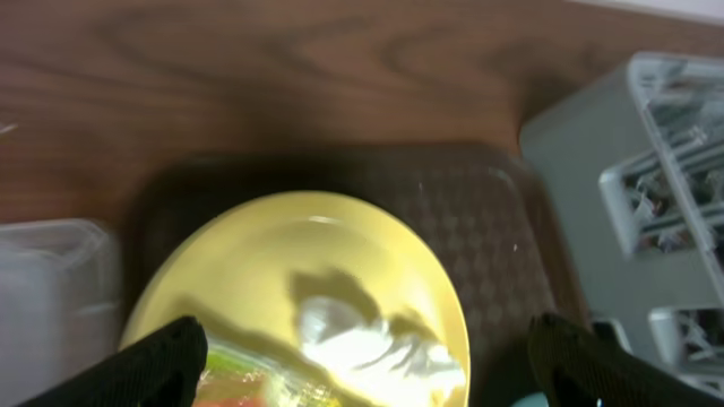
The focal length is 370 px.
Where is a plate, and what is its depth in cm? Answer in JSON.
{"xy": [300, 244], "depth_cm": 22.2}
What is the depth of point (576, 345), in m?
0.075
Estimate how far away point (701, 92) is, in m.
0.279
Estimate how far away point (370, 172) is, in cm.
26.0
